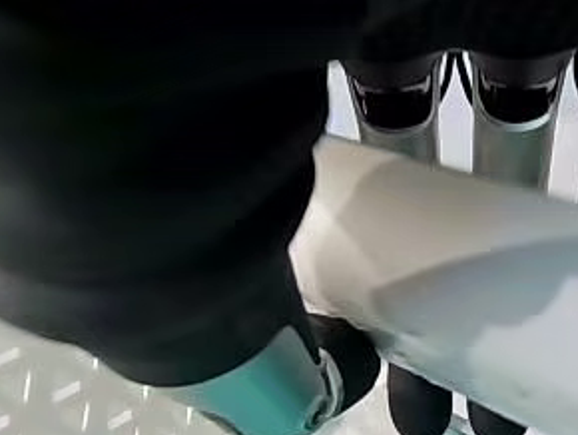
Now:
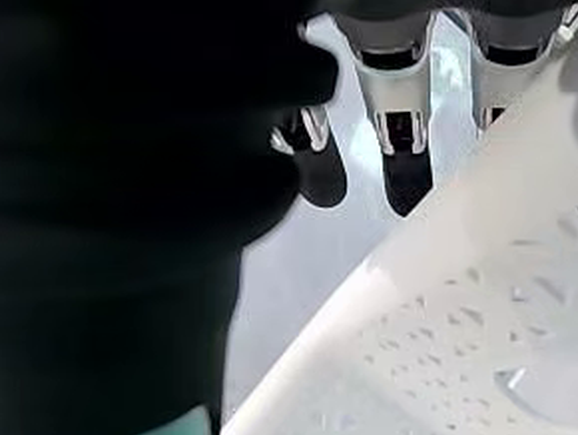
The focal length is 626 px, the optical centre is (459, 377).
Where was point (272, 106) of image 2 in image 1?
on the gripper
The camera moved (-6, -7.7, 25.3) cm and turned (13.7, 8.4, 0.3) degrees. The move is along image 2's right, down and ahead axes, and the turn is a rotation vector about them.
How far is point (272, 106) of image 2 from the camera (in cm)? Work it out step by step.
Match in image 1: it moves with the camera, so can't triangulate
Depth ≈ 5.7 cm
